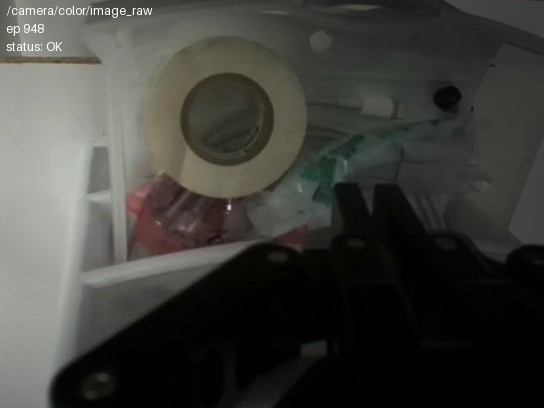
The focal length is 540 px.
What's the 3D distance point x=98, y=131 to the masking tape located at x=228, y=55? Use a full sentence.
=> The distance separating point x=98, y=131 and the masking tape located at x=228, y=55 is roughly 11.2 centimeters.
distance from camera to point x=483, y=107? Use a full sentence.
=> The camera sees point x=483, y=107 at a depth of 22.0 centimeters.
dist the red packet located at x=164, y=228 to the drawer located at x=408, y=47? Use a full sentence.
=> The red packet located at x=164, y=228 and the drawer located at x=408, y=47 are 11.1 centimeters apart.
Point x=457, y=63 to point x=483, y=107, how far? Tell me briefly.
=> Straight-line distance, point x=457, y=63 to point x=483, y=107: 2.6 centimeters.
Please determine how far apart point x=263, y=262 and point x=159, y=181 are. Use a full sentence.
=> The straight-line distance between point x=263, y=262 and point x=159, y=181 is 9.4 centimeters.
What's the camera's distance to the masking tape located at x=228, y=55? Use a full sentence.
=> The estimated depth of the masking tape located at x=228, y=55 from the camera is 17.4 centimeters.
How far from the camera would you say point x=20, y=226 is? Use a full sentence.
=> Point x=20, y=226 appears at a camera distance of 27.3 centimeters.
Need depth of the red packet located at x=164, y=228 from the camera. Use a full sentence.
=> The distance from the camera to the red packet located at x=164, y=228 is 20.3 centimeters.
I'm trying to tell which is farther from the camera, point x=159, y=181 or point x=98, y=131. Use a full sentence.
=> Between point x=159, y=181 and point x=98, y=131, the greater distance from the camera belongs to point x=98, y=131.
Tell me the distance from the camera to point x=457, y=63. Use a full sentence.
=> Along the camera's viewing axis, point x=457, y=63 is 20.6 centimeters out.
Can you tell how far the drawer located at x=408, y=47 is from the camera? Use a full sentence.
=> The camera is separated from the drawer located at x=408, y=47 by 19.3 centimeters.
